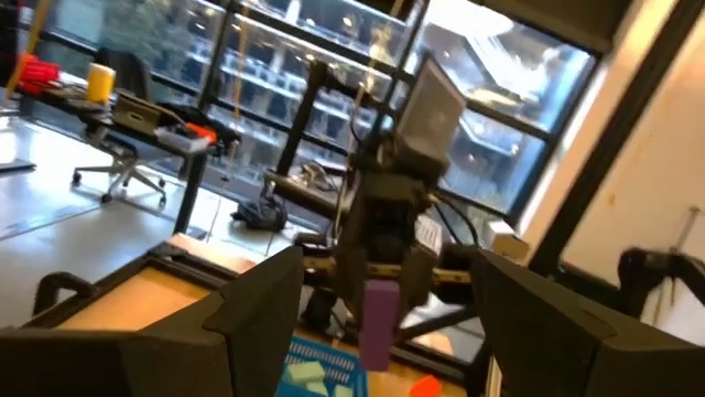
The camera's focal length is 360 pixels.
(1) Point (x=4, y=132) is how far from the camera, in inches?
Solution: Depth: 117.6 inches.
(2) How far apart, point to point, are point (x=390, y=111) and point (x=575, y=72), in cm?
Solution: roughly 293.6 centimeters
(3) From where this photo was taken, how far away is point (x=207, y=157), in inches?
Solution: It's 84.2 inches away.
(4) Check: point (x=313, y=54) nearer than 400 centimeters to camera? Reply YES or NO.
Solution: YES
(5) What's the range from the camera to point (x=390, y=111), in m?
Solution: Roughly 1.217 meters from the viewpoint.
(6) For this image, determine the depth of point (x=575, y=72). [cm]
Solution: The depth is 326.0 centimeters.
